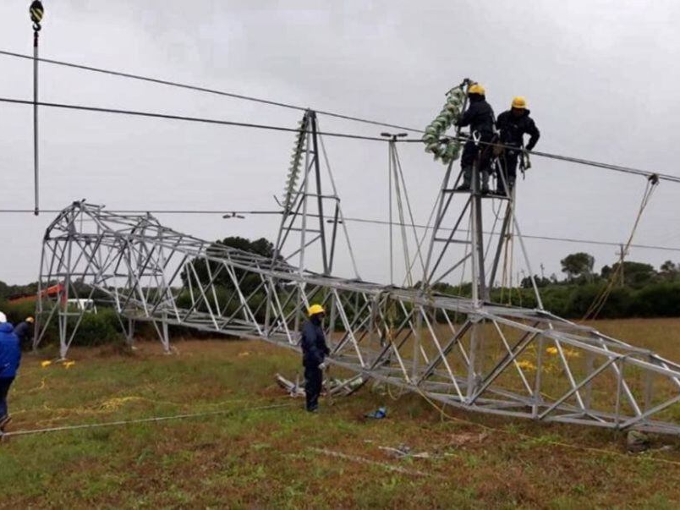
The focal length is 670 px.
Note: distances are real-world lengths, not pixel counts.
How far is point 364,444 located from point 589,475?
3304 mm

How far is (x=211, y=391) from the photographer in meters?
15.5

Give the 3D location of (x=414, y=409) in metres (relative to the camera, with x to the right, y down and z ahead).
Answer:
(1.37, 2.84, 12.26)

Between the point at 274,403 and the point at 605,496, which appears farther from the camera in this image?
the point at 274,403

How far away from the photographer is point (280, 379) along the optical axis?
1502cm

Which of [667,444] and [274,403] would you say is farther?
[274,403]

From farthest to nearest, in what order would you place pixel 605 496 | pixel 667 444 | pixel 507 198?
pixel 507 198 > pixel 667 444 > pixel 605 496

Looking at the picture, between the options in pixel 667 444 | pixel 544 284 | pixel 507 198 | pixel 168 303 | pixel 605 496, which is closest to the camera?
pixel 605 496

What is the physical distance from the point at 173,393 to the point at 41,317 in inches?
603

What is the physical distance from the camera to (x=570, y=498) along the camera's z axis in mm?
7290

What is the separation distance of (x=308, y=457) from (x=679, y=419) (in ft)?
21.0

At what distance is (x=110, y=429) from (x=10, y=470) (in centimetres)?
222

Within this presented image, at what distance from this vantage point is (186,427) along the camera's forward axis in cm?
1117

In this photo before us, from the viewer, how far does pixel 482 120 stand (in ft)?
37.8

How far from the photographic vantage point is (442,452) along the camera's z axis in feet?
30.8

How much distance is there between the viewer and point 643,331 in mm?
28631

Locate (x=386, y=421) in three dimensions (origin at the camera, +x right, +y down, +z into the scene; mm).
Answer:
(806, 2899, 11675)

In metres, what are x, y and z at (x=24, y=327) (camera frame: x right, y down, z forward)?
(-5.54, 1.28, 12.26)

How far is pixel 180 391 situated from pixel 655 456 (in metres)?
10.4

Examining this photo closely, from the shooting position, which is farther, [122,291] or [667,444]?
[122,291]

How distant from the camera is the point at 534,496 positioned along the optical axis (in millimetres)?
7318

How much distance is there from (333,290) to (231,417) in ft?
10.4

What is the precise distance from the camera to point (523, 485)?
767 centimetres
